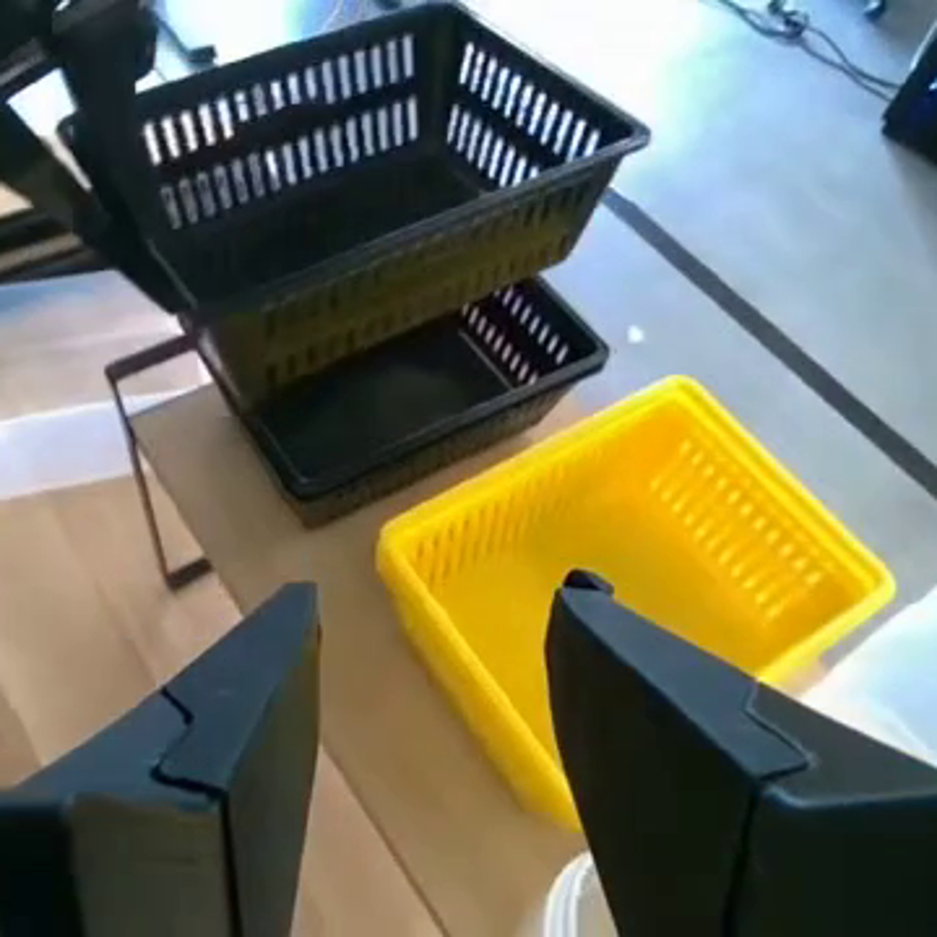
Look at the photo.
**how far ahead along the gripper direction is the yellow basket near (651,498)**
24.9 cm.

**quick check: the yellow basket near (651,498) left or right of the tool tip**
Right.

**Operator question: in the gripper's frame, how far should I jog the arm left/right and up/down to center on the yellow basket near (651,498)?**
11.8 cm to the right and 8.5 cm down.

